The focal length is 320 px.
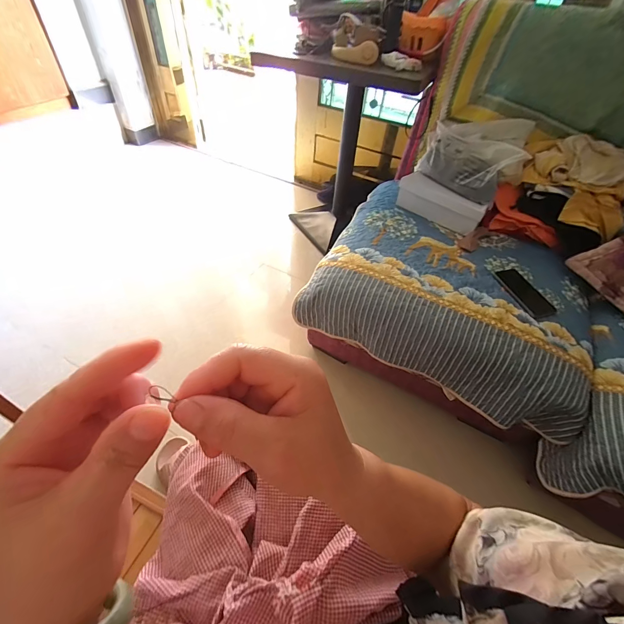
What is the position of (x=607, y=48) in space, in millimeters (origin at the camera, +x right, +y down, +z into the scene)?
(740, -660, 797)

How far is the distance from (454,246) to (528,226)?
25.0 cm

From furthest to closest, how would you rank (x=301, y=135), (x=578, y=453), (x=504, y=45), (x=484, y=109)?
(x=301, y=135) > (x=484, y=109) > (x=504, y=45) > (x=578, y=453)

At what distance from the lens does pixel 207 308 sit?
1.350m

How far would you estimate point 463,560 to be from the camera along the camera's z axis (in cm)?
25.5

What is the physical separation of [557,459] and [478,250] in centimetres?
56.9

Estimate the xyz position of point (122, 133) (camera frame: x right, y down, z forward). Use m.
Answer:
(-1.232, -1.163, 2.069)

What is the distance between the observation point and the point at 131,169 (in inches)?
81.72

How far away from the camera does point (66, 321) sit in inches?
45.82

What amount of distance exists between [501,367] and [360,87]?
1.064 meters

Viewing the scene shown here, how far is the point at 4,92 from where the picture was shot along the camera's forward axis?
61.87 inches

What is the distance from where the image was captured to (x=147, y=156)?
2.162m

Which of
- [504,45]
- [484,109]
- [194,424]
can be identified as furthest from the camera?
[484,109]

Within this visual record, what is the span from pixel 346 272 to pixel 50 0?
6.817 feet

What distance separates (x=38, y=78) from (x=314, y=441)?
2.442 m

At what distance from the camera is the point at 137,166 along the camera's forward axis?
2105 millimetres

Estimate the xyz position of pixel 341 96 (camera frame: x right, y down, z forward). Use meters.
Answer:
(0.142, -1.044, 1.542)

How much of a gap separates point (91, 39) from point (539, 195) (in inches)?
92.64

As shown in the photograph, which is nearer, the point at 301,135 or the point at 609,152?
the point at 609,152

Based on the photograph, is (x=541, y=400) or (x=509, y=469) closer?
(x=541, y=400)

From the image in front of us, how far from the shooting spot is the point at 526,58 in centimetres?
85.8

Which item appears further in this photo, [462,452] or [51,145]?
[51,145]

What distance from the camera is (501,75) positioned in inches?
36.37
